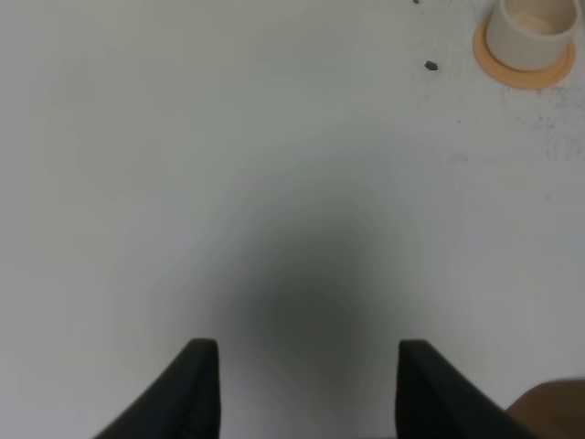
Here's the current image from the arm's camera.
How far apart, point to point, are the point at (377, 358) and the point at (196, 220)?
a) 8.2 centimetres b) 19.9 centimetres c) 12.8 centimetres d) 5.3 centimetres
c) 12.8 centimetres

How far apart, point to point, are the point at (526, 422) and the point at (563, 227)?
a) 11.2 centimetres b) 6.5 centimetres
a) 11.2 centimetres

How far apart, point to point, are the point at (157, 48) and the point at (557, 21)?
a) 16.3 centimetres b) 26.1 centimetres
b) 26.1 centimetres

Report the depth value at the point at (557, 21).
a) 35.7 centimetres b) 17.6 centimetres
a) 35.7 centimetres

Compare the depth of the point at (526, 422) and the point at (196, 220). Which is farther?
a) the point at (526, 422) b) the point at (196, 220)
b) the point at (196, 220)

